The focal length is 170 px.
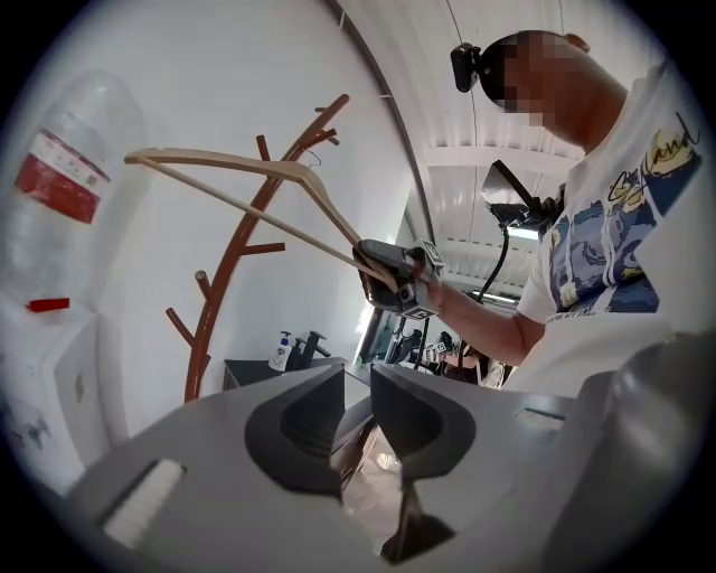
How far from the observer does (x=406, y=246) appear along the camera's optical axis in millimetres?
2500

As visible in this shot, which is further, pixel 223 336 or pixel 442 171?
pixel 442 171

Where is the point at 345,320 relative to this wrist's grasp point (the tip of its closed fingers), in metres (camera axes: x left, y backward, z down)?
(0.098, -1.021, 0.192)

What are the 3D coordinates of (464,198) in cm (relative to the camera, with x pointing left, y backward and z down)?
(-138.0, -184.2, -111.8)

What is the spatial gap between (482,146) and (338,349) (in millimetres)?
2210

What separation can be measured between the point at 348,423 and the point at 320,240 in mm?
771

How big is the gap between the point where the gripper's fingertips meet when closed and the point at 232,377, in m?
0.614

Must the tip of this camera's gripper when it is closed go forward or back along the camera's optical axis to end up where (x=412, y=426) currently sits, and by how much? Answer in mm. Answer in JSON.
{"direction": "back", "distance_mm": 47}

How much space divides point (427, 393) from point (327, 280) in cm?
87.3

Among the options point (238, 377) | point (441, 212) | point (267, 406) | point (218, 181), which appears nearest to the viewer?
point (267, 406)

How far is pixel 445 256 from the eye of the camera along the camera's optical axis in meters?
3.472

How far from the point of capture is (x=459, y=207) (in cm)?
203.2

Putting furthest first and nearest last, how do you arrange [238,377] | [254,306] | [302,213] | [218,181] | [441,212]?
[441,212] > [302,213] > [254,306] > [238,377] > [218,181]

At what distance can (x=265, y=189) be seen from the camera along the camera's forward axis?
301 mm

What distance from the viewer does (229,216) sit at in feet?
1.487

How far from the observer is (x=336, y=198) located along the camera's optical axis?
2.708 ft

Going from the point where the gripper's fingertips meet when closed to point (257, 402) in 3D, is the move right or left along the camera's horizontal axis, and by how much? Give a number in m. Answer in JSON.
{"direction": "left", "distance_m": 0.047}

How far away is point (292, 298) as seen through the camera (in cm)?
74.0

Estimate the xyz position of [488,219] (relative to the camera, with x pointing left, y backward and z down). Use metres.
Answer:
(-1.853, -1.977, -0.926)

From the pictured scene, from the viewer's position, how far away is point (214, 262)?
0.445 metres

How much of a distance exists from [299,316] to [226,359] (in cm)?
37.3

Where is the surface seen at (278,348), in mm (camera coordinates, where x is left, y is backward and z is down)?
(331, -634, 264)

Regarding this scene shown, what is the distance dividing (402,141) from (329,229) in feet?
4.331

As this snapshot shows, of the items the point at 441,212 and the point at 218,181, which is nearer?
the point at 218,181

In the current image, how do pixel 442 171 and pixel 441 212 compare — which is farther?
pixel 441 212

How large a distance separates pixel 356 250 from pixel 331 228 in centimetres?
62.9

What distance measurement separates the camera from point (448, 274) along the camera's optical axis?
4.186 meters
